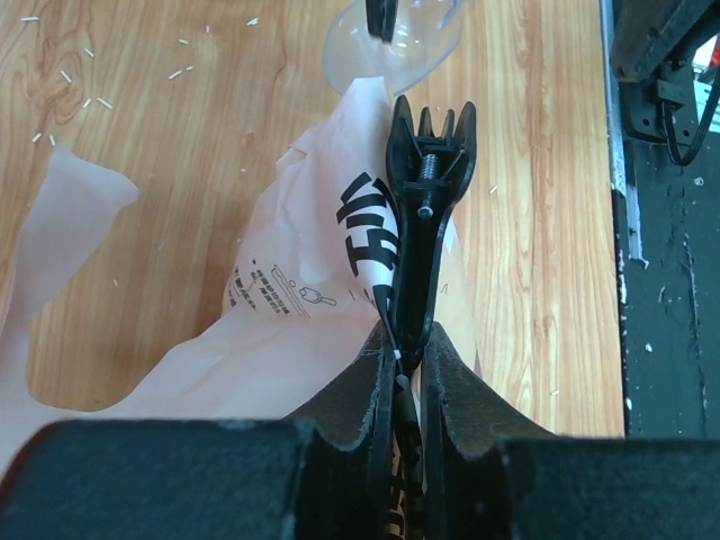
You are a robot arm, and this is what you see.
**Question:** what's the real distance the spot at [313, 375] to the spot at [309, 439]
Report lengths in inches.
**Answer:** 4.4 in.

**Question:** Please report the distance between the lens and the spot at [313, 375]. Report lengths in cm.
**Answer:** 14.9 cm.

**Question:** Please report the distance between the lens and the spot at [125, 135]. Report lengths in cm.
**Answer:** 28.8 cm.

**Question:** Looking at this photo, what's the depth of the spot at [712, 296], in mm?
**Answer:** 338 mm.

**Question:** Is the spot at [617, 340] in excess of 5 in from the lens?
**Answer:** Yes.

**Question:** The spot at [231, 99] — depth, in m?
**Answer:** 0.306 m.

